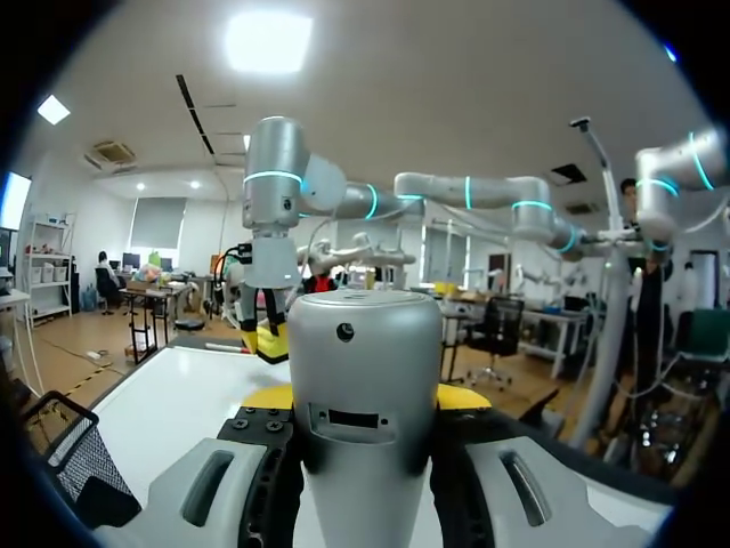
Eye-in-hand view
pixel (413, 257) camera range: 216.7 cm
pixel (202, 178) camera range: 327.2 cm
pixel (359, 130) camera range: 241.3 cm
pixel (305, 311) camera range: 7.0 cm
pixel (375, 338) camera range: 6.4 cm
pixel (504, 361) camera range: 288.8 cm
